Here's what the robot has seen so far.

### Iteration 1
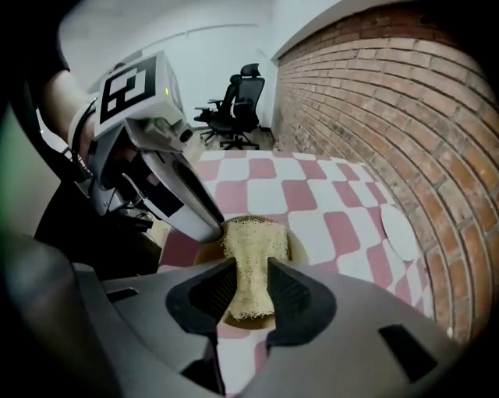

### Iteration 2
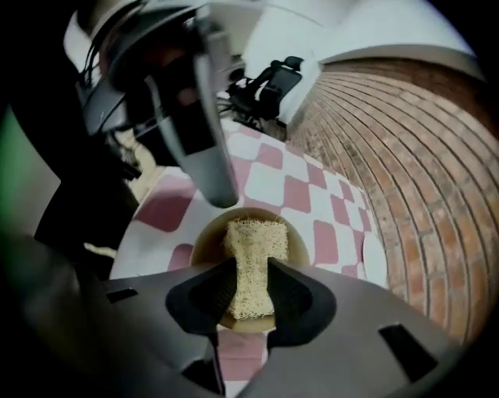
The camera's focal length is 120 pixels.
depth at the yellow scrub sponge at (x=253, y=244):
11.5 centimetres.
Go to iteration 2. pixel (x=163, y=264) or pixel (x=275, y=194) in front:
Pixel (x=163, y=264).
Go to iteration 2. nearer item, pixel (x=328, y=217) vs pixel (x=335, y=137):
Pixel (x=328, y=217).
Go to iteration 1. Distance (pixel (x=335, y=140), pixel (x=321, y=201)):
54.6 centimetres.
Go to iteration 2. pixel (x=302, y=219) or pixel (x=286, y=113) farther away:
Pixel (x=286, y=113).
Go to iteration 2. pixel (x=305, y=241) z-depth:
18.5 centimetres.
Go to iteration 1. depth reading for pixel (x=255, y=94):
118.2 centimetres.
